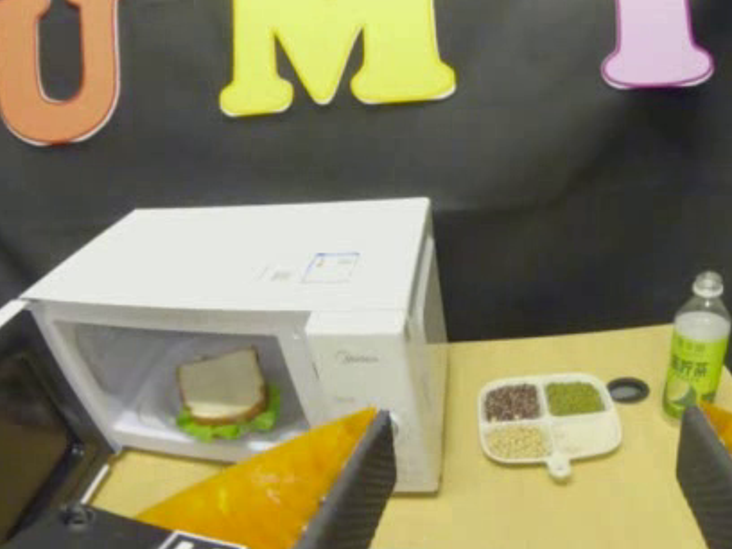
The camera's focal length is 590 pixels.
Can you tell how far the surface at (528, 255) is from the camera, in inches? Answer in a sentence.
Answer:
Along the camera's viewing axis, the surface at (528, 255) is 34.3 inches out.
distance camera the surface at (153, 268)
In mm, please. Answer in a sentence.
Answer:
The range from the camera to the surface at (153, 268) is 595 millimetres.
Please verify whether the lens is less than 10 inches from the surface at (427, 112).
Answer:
no
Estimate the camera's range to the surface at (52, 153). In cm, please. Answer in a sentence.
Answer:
The surface at (52, 153) sits 86.4 centimetres from the camera.
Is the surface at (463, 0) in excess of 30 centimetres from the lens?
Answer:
yes
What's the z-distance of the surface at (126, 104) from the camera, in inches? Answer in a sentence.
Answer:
The estimated depth of the surface at (126, 104) from the camera is 32.7 inches.
